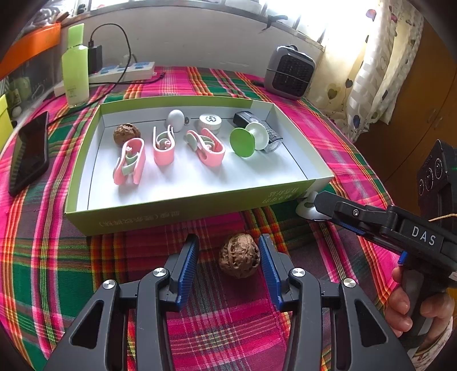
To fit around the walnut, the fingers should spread 2.8 centimeters.
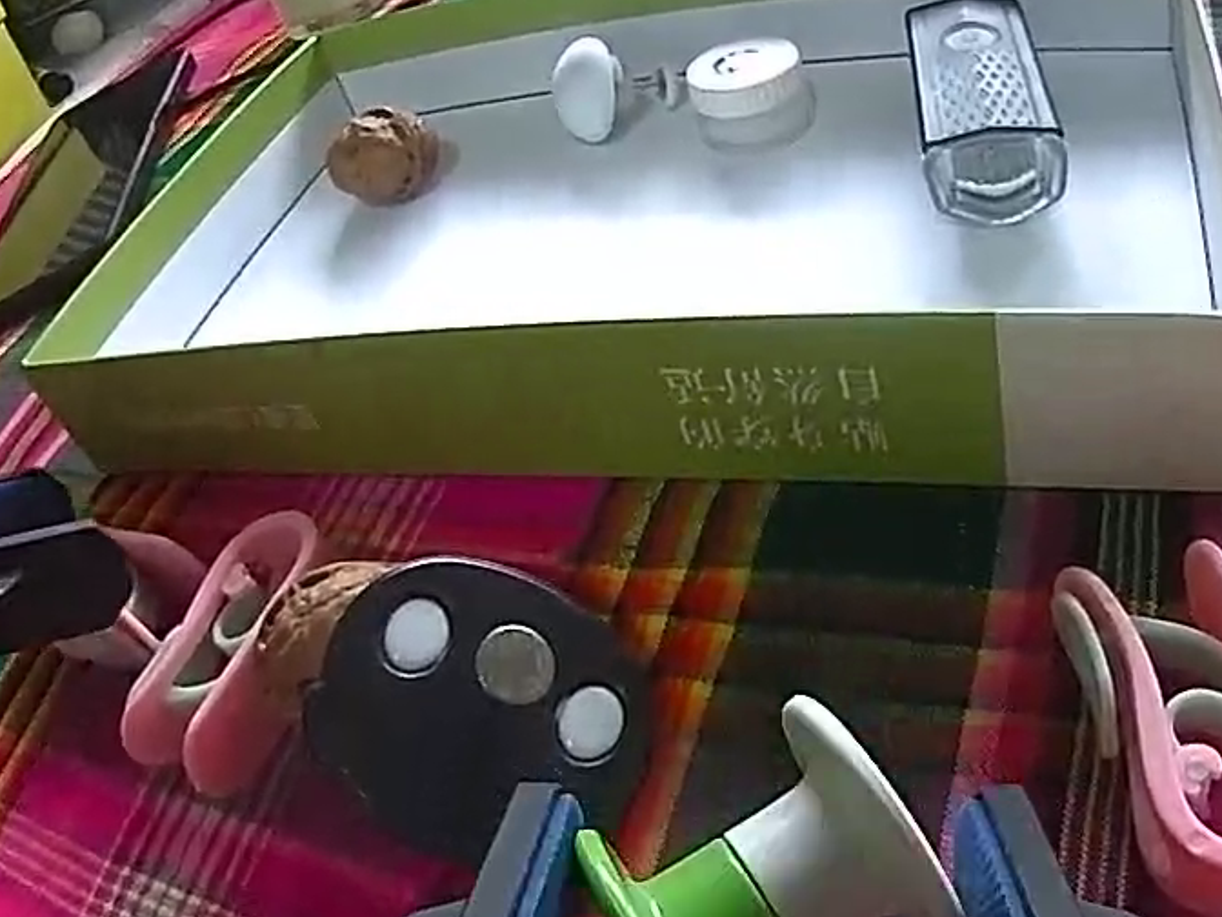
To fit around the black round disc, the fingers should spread 4.5 centimeters.
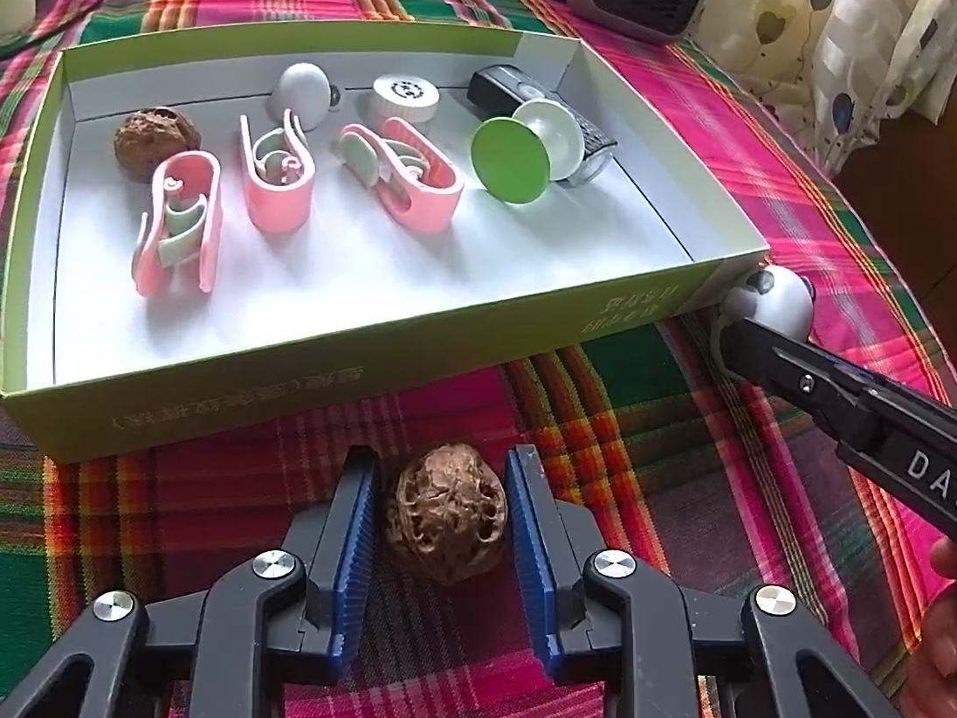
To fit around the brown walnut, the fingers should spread 2.7 centimeters.
